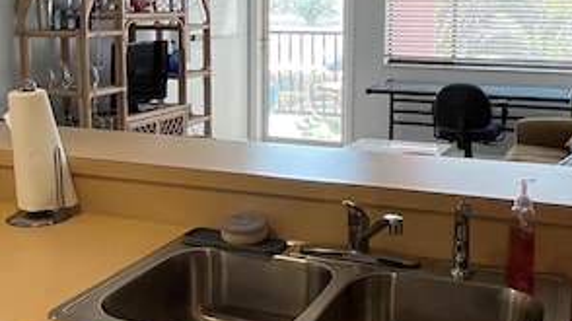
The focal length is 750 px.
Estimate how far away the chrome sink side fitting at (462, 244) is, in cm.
142.2
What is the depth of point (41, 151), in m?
1.75
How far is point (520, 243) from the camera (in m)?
1.36
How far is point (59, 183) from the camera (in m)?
1.77
